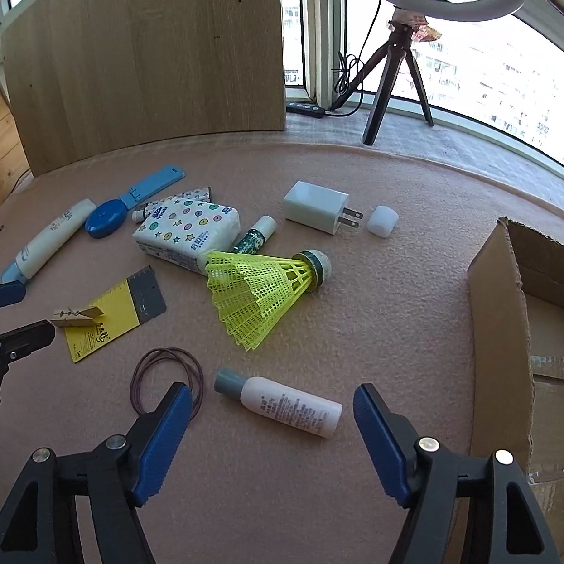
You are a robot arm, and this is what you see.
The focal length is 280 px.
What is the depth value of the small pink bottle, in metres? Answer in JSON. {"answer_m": 0.142}
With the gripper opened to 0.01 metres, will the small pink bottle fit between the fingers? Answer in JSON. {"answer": false}
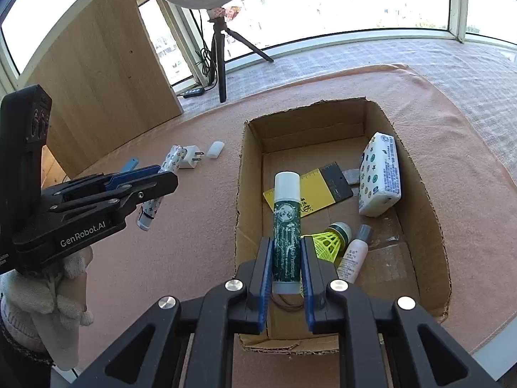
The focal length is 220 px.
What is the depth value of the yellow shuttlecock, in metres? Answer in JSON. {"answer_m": 0.197}
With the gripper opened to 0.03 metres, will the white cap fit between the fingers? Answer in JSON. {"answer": true}
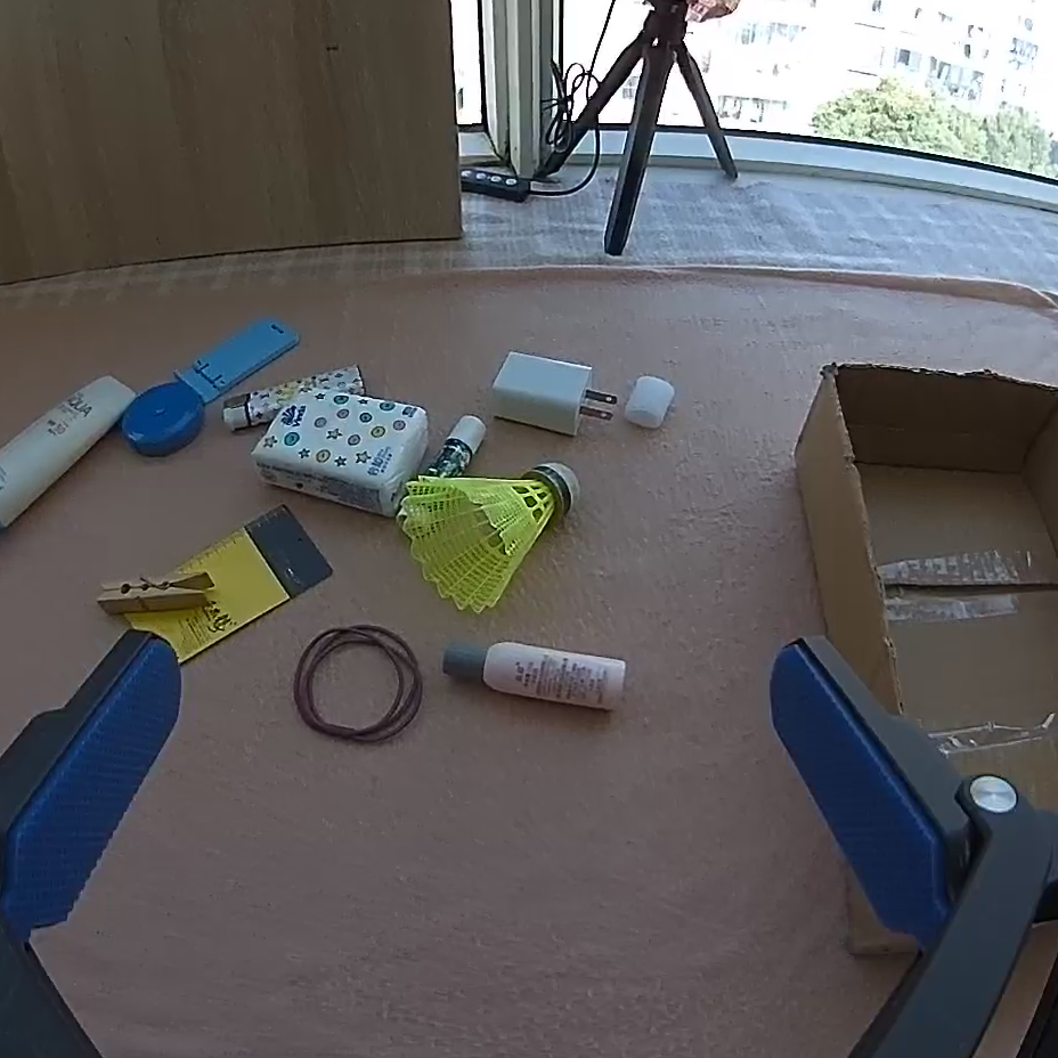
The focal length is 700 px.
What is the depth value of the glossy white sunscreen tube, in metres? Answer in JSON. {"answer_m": 0.339}
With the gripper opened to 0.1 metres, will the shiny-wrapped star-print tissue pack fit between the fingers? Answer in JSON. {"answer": true}
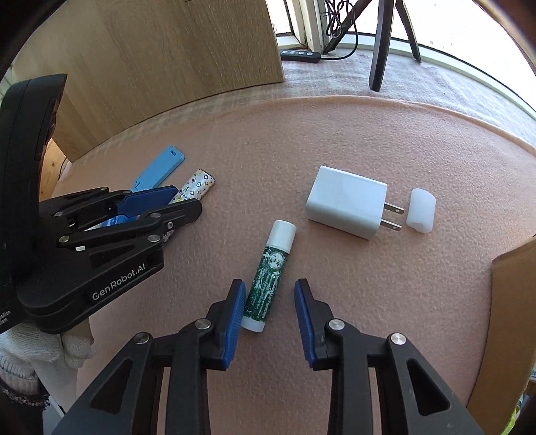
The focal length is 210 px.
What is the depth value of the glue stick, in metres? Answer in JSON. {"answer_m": 0.122}
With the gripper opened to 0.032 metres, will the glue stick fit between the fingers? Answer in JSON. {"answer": true}
